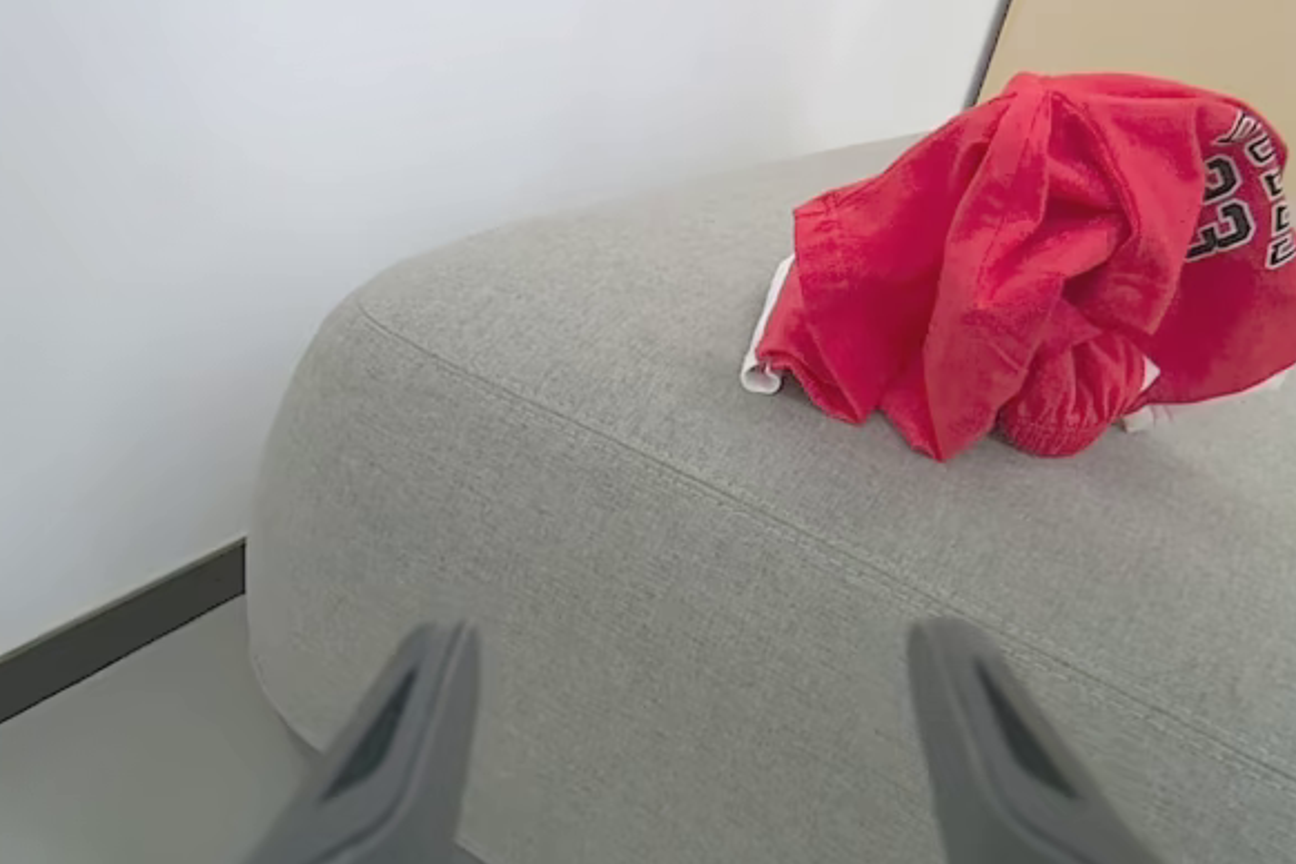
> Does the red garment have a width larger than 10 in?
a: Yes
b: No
b
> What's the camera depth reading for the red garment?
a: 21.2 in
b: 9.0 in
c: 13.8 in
c
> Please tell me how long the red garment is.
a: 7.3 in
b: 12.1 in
a
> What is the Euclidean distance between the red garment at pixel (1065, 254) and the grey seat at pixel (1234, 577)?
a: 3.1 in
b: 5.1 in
b
